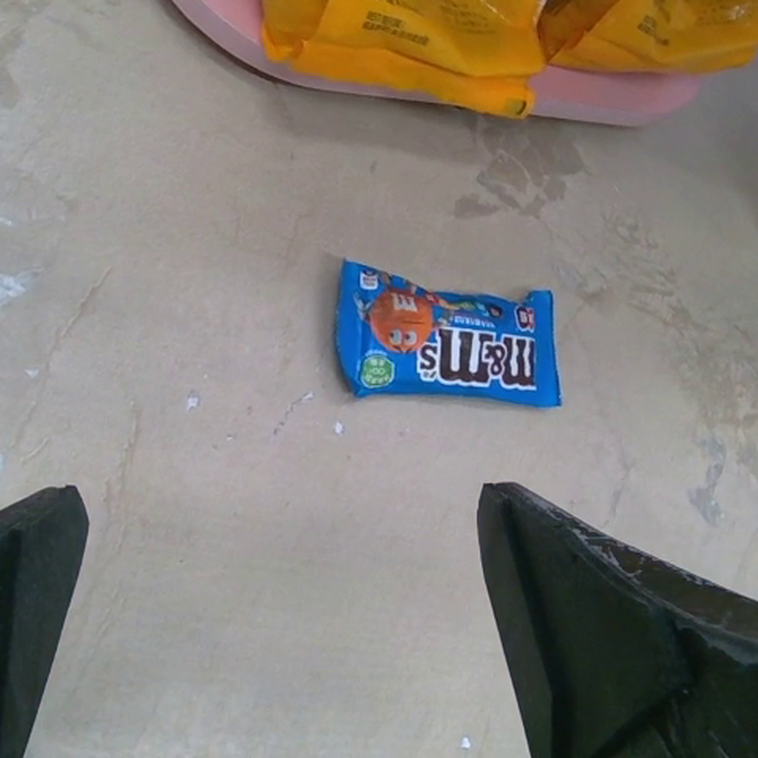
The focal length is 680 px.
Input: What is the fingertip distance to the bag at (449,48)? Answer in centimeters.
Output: 22.2
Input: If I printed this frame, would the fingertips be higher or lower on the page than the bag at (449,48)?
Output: lower
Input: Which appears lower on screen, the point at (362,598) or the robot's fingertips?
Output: the point at (362,598)
